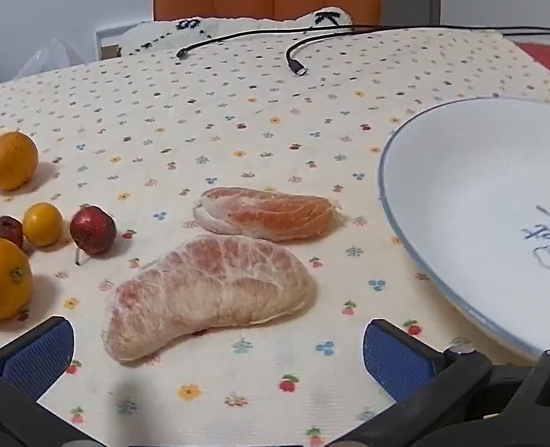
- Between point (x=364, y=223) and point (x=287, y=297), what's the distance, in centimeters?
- 7.1 cm.
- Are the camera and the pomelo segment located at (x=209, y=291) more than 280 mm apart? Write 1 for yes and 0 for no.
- 0
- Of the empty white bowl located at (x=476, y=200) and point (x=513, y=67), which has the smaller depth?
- The empty white bowl located at (x=476, y=200).
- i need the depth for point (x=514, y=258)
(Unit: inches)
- 7.9 in.
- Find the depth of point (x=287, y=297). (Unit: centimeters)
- 18.9 cm.
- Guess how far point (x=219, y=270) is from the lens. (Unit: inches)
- 7.6 in.
